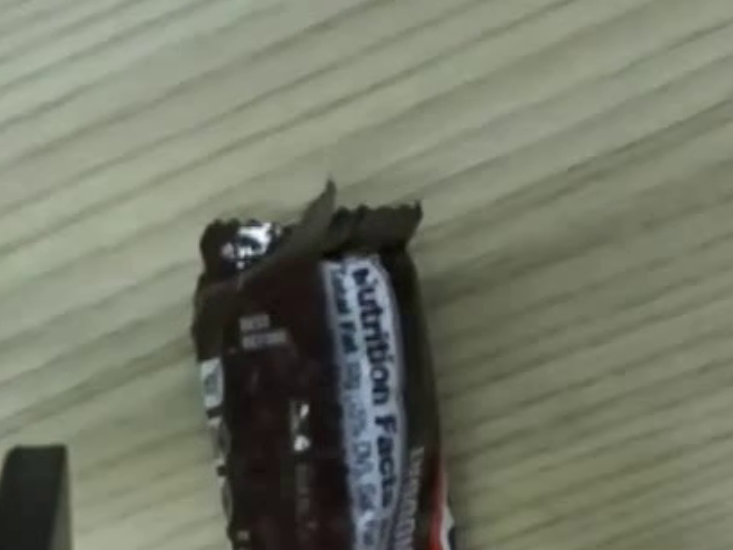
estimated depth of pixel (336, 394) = 18.4 cm
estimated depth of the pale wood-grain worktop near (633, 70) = 21.7 cm
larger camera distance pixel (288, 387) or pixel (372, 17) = pixel (372, 17)
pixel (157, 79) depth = 20.9 cm
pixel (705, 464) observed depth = 21.5 cm
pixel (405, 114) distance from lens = 21.3 cm
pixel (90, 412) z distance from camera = 20.4 cm
